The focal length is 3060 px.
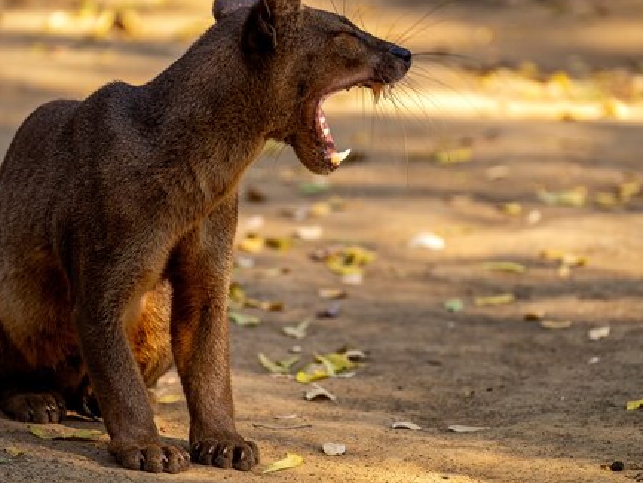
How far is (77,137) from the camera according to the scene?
10828 mm

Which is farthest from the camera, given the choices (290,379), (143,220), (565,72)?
(565,72)

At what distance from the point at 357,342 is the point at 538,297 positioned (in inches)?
59.5

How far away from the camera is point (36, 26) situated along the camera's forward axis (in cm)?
2815

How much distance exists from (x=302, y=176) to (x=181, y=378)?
34.3ft

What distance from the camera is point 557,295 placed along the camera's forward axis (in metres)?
15.8

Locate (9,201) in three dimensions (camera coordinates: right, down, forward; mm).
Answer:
(-1167, -150, 11448)

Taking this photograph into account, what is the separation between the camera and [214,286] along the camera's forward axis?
35.3 feet

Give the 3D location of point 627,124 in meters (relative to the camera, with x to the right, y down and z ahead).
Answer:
(2.24, -0.86, 22.41)

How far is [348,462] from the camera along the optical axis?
10.8m

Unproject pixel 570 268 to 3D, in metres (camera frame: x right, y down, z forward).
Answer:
(1.36, 0.15, 16.62)

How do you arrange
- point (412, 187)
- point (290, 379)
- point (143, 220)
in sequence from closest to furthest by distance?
point (143, 220)
point (290, 379)
point (412, 187)

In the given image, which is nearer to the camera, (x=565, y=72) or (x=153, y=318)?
(x=153, y=318)

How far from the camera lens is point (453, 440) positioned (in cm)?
1155

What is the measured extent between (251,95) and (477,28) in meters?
17.9

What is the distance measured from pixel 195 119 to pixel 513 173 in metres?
10.2

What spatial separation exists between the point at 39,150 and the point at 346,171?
9.91 meters

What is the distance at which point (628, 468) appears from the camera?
10.7 meters

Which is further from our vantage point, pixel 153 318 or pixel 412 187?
pixel 412 187

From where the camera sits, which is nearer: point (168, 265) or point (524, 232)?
point (168, 265)

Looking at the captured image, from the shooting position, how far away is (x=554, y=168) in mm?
20259

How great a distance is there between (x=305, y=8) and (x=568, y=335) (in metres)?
4.58

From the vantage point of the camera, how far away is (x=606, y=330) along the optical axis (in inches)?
570
